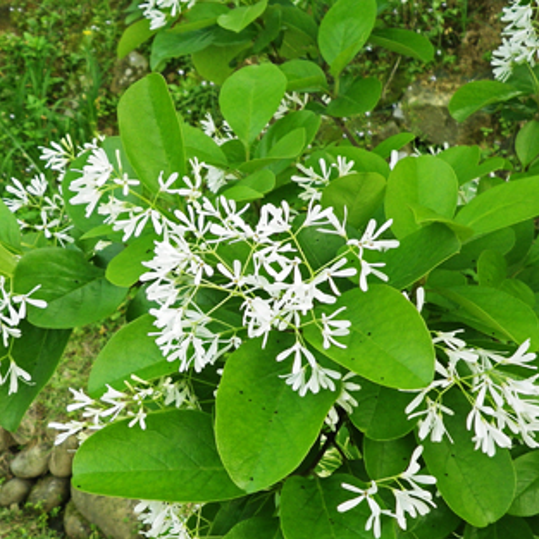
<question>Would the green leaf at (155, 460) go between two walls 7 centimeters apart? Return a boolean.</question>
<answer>true</answer>
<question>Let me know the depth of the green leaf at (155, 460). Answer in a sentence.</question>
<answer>It's about 43.3 centimeters away.</answer>
